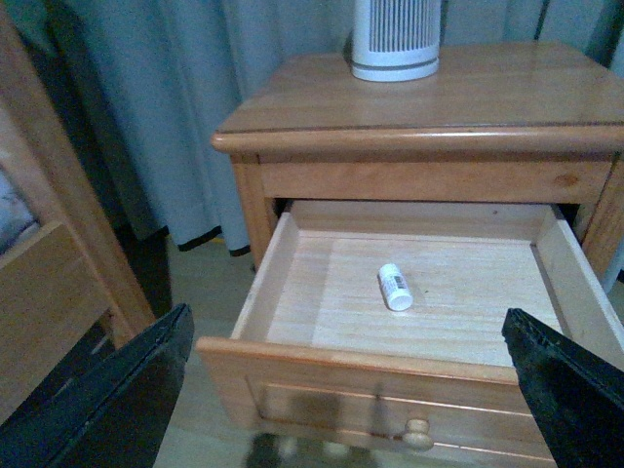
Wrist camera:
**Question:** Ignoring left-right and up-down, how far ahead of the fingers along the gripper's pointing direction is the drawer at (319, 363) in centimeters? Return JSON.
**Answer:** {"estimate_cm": 14.0}

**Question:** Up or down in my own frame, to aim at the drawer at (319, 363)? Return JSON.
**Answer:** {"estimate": "down"}

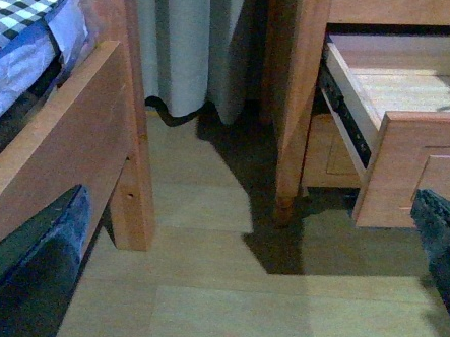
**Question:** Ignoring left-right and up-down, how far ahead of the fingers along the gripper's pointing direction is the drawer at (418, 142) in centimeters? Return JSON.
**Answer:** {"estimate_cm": 18.2}

